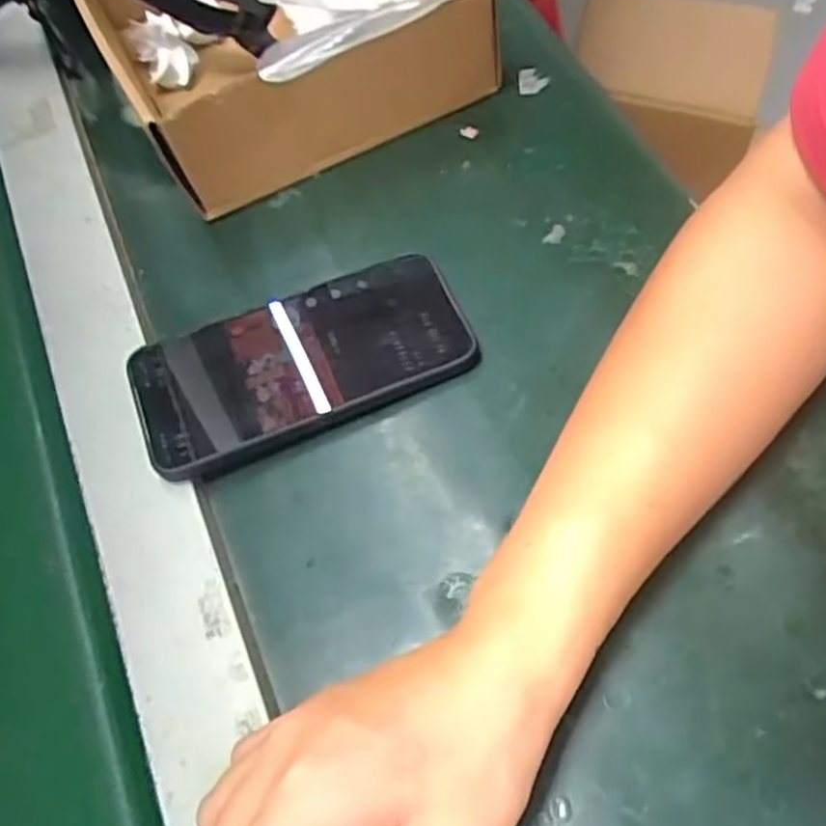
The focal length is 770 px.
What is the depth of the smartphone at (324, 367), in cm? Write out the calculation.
Edges: (140, 424), (459, 311)
Physical size across the view ≈ 16.9 cm
Size in pixels = √((459 − 140)² + (424 − 311)²) = 338 px
Distance from the camera = focal length × physical size / size in pixels = 770 × 16.9 / 338 = 38.5 cm
